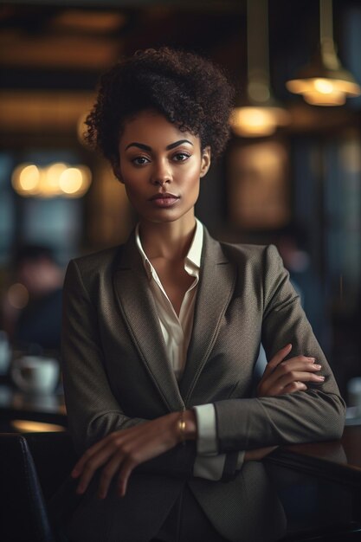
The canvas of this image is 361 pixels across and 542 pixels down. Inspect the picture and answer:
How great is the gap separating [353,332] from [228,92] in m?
4.89

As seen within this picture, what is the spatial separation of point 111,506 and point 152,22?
650cm

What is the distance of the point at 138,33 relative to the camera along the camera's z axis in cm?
785

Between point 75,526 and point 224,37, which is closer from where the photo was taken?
point 75,526

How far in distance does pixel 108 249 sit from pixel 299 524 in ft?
7.11

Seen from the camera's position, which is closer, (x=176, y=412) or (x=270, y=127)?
(x=176, y=412)

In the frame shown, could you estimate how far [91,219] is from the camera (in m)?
9.78

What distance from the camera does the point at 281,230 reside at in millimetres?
5781

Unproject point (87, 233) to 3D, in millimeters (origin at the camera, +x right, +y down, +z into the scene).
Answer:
(-1109, -447, 9781)

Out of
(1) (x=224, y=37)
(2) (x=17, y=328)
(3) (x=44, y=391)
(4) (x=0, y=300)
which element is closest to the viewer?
(3) (x=44, y=391)

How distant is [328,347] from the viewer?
19.0 feet

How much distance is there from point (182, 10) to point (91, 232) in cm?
363

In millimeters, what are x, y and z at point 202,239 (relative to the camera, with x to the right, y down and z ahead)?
(44, -64, 1668)

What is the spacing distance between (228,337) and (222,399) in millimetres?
117

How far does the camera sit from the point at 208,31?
739 cm

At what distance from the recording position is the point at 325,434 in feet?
5.03

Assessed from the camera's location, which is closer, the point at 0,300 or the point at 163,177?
the point at 163,177

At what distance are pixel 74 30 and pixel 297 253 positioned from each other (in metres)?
3.59

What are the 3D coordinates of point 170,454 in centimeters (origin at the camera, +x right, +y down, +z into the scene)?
(-2, 32, 146)

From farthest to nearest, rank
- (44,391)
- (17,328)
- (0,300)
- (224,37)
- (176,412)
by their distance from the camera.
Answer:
(0,300), (224,37), (17,328), (44,391), (176,412)

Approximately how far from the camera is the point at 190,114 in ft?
5.15

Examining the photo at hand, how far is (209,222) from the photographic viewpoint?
8.28 metres

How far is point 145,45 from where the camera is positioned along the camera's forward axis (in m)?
7.76
